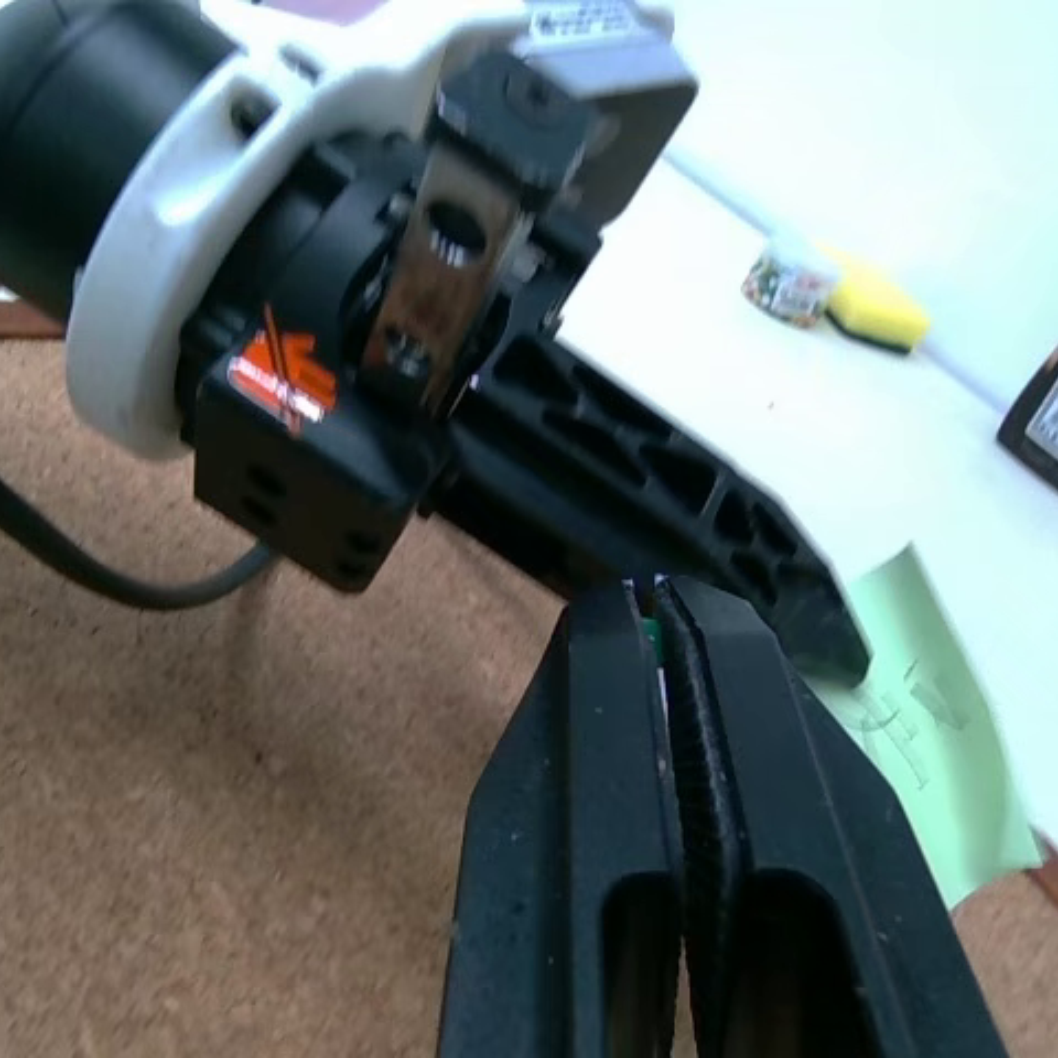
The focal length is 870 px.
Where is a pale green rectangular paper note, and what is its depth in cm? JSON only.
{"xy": [918, 717], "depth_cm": 14.0}
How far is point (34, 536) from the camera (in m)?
0.17
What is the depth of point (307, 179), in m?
0.11
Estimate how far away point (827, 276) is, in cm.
57.6
